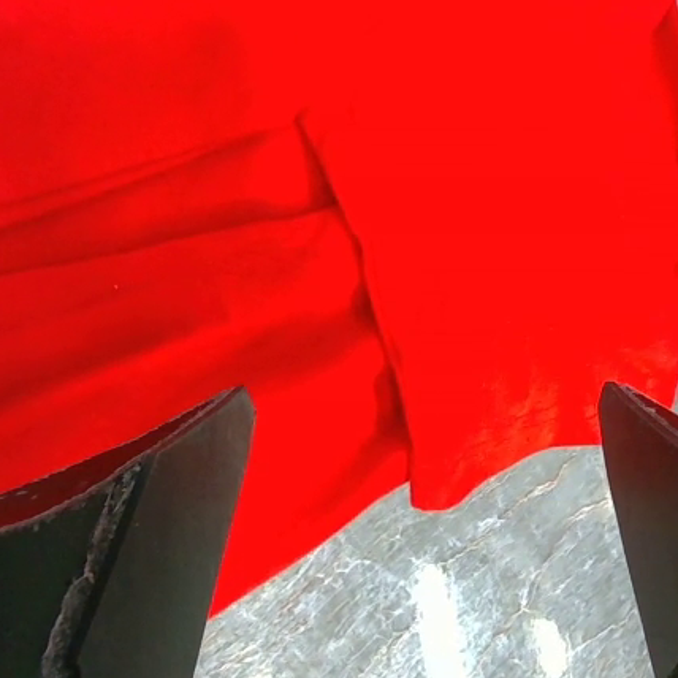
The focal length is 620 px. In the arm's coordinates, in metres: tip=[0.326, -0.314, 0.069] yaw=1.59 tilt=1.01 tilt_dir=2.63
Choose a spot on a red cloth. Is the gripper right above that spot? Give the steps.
Red cloth: pixel (395, 189)
Where the gripper would land: (323, 380)
Error right in the picture ≈ 0.025 m
Error up in the picture ≈ 0.059 m
Picture right, in the arm's axes = (cos(yaw), sin(yaw)) = (cos(1.59), sin(1.59)) = (-0.019, 1.000)
Picture up, in the arm's axes = (-sin(yaw), cos(yaw)) = (-1.000, -0.019)
Move = error right × picture right + error up × picture up = 0.025 × (-0.019, 1.000) + 0.059 × (-1.000, -0.019) = (-0.059, 0.024) m
Target = tip + move = (0.326, -0.314) + (-0.059, 0.024) = (0.267, -0.290) m
Length of the move = √((-0.059)² + 0.024²) = 0.064 m
Lined up (within 0.02 m)? 0.064 ≥ 0.02, so no
